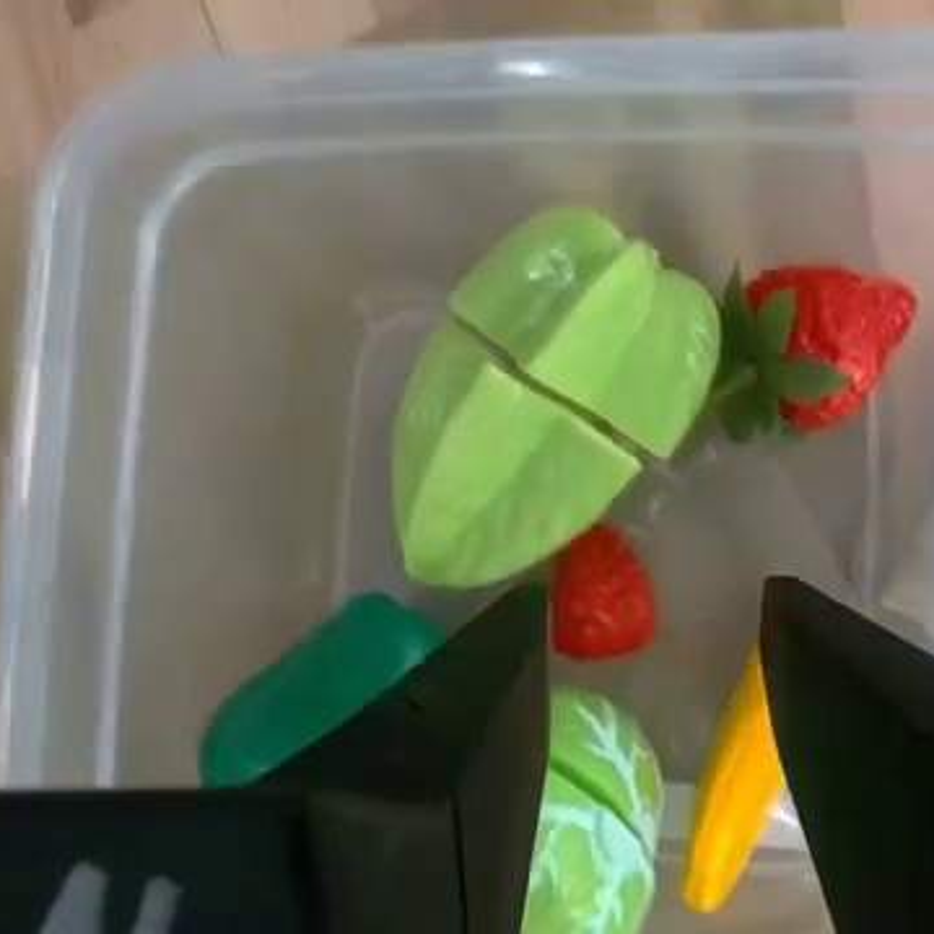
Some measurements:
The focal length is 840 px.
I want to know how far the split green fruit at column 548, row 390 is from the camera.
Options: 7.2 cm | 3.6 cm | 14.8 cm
14.8 cm

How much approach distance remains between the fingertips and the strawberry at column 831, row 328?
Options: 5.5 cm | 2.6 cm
5.5 cm

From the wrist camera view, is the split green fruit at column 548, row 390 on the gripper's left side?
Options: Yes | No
Yes

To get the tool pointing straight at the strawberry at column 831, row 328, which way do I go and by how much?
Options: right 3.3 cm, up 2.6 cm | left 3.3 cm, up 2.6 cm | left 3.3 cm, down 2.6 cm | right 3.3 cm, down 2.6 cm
right 3.3 cm, up 2.6 cm

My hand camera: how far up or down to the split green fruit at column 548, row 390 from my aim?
Up 1.7 cm

